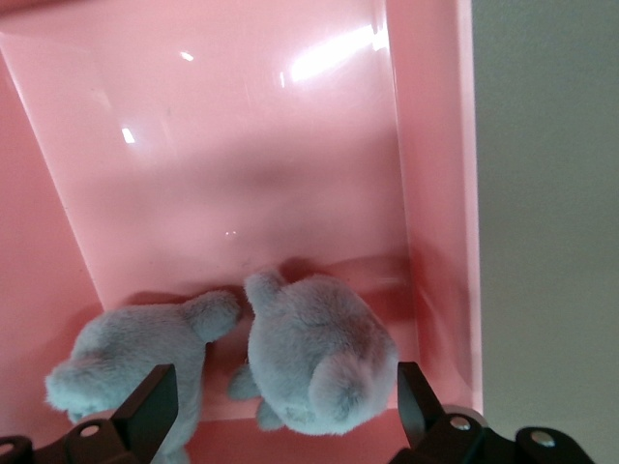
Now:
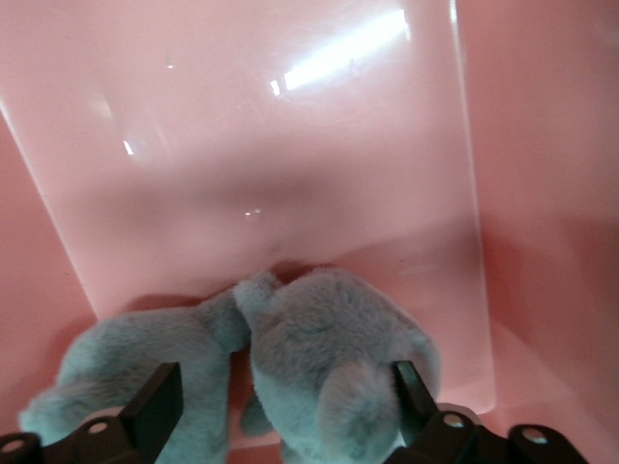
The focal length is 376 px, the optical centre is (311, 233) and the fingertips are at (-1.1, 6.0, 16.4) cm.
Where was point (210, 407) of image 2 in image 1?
[185, 384]
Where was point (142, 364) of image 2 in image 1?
[135, 348]
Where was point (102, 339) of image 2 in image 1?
[106, 326]
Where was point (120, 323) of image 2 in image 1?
[120, 314]
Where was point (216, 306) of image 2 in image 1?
[196, 306]
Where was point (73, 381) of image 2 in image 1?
[84, 356]
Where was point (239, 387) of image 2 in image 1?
[210, 370]
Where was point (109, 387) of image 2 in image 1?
[110, 363]
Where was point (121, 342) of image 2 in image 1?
[120, 330]
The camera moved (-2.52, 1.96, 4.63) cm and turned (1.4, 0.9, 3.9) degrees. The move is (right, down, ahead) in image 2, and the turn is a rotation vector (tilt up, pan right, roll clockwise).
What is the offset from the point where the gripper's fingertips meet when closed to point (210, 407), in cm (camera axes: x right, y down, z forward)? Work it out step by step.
In image 1: (185, 384)
Lens distortion: small
Without the rotation = (185, 384) rotated by (-1.4, -0.9, -3.9) degrees = (188, 404)
Parallax in x = 188 - 210 = -22 px
Pixels from centre = 188 - 311 = -123 px
Depth = (focal length × move right - pixels from centre × move ahead) / parallax = (376 × (-2.52) - (-123) × 4.63) / (-22) = (-947.52 - (-569.49)) / (-22) = -378.03 / (-22) = 17.2 cm
Right of the camera = (x - centre x) × depth / focal length = (210 - 311) × 17.2 / 376 = -4.6 cm
Down from the camera = (y - centre y) × depth / focal length = (407 - 233) × 17.2 / 376 = 8.0 cm
From the fingertips = (right, down, depth) - fingertips = (-4.6, 8.0, 17.2) - (-1.1, 6.0, 16.4) = (-3.5, 2.0, 0.8) cm
Between the fingers? no
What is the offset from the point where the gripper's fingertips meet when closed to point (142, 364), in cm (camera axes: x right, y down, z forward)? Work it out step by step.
In image 1: (135, 348)
Lens distortion: small
Without the rotation = (135, 348) rotated by (-1.4, -0.9, -3.9) degrees = (135, 371)
Parallax in x = 135 - 142 = -7 px, too small to triangulate
Depth ≈ 15.9 cm
Right of the camera = (x - centre x) × depth / focal length = (142 - 311) × 15.9 / 376 = -7.1 cm
Down from the camera = (y - centre y) × depth / focal length = (364 - 233) × 15.9 / 376 = 5.5 cm
From the fingertips = (right, down, depth) - fingertips = (-7.1, 5.5, 15.9) - (-1.1, 6.0, 16.4) = (-6.0, -0.5, -0.5) cm
Between the fingers? no
